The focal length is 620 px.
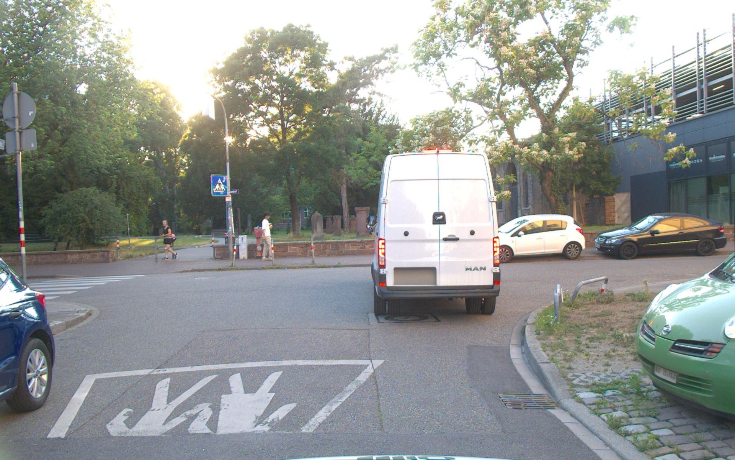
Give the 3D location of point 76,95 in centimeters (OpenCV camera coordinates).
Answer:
(-1559, -653, 3249)

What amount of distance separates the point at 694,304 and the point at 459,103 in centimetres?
1976

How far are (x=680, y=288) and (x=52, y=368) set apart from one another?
5730 millimetres

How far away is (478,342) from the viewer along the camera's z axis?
8228 millimetres

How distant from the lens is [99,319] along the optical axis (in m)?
11.4

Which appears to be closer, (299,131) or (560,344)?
(560,344)

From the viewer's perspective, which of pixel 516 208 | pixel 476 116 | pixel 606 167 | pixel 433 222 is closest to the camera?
pixel 433 222

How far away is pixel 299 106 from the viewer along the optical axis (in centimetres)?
4070

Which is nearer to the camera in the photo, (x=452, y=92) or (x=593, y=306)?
(x=593, y=306)

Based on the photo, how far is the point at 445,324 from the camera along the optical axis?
366 inches

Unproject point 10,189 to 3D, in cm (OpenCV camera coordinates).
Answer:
(-1655, -158, 2820)

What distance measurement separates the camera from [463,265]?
30.9 feet

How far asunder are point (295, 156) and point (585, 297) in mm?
31035

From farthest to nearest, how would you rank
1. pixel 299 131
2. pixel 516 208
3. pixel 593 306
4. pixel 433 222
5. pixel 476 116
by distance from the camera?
pixel 516 208
pixel 299 131
pixel 476 116
pixel 593 306
pixel 433 222

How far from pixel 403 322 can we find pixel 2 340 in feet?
19.4

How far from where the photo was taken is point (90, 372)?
701cm

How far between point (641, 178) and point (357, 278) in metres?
26.4

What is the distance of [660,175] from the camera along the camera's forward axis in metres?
35.0

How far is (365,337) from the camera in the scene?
8.61 m

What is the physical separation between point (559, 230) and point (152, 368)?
17.7m

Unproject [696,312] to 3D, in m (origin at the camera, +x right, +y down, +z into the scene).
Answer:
(2.50, 0.63, 4.78)

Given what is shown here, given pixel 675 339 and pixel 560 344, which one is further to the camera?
pixel 560 344

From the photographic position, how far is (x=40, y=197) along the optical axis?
28328 millimetres
